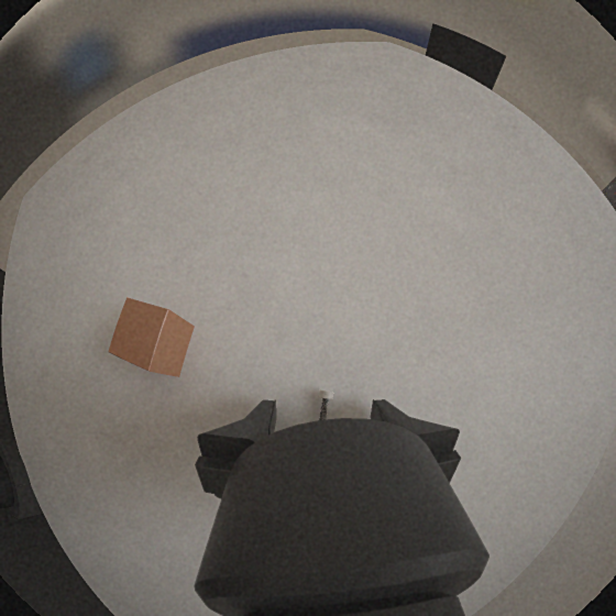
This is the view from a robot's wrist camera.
What distance separates the point at x=260, y=64 from the bolt located at x=325, y=403 (m)? A rough figure will do.

0.53 m

What distance separates the point at x=209, y=107 from the cube located at x=151, y=338 (m)? A rough figure will do.

0.31 m

What distance separates the point at x=428, y=84 from the point at x=282, y=121 (m)? A rough figure will do.

0.30 m

What distance separates the point at x=201, y=219 from the point at x=84, y=234 (m)? A rough figure will do.

0.15 m

